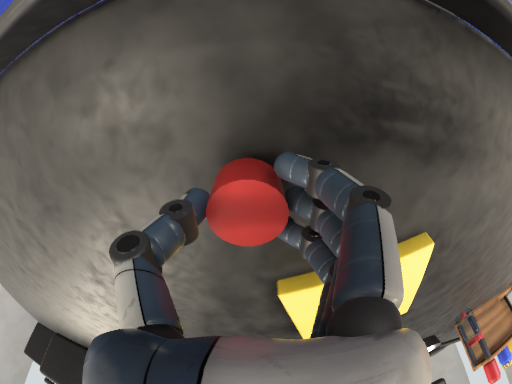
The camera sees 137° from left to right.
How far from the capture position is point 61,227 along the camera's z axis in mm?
191

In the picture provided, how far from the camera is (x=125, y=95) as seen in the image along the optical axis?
0.122 metres

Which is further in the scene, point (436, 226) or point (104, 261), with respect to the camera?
point (104, 261)

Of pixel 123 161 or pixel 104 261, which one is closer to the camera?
pixel 123 161

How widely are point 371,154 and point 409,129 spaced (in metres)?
0.040

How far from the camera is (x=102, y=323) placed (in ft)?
1.167

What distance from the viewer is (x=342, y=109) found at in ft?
0.421

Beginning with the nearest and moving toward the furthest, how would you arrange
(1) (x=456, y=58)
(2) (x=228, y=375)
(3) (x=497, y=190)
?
(2) (x=228, y=375)
(1) (x=456, y=58)
(3) (x=497, y=190)

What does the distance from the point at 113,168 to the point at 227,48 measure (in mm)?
129

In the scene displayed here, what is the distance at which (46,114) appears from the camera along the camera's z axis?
4.75 inches

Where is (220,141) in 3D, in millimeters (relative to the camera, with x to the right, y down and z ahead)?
(-24, -34, 142)

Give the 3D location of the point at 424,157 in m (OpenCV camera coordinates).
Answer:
(0.145, -0.030, 0.143)

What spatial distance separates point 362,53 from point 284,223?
0.401 feet

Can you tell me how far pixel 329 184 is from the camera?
0.295 feet

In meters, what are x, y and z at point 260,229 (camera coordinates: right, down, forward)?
(0.003, 0.023, 0.128)

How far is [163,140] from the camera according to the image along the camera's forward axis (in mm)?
140

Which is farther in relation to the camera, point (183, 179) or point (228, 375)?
point (183, 179)

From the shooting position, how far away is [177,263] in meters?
0.208

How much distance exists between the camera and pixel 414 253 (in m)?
0.174

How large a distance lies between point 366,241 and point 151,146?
14.7 cm

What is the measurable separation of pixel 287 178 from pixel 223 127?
5.7 centimetres

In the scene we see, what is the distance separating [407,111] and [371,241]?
13.1 cm

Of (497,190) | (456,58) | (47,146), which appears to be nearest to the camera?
(456,58)
